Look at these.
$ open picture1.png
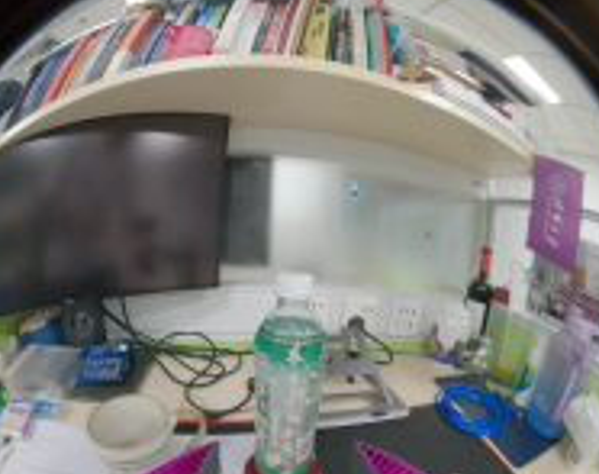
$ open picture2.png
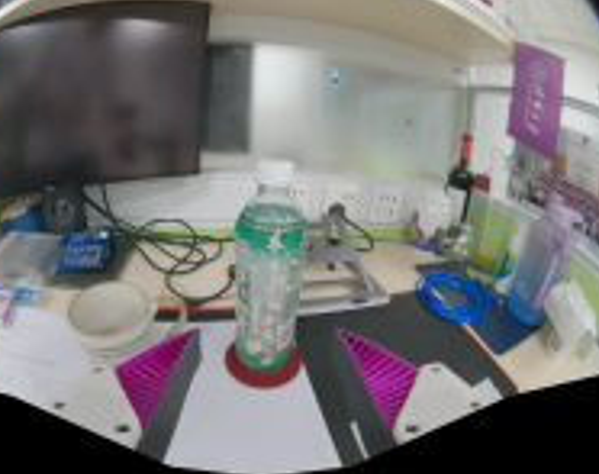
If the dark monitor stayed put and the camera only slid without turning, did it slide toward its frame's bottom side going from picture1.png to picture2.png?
Yes
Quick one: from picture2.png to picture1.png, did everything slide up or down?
Down
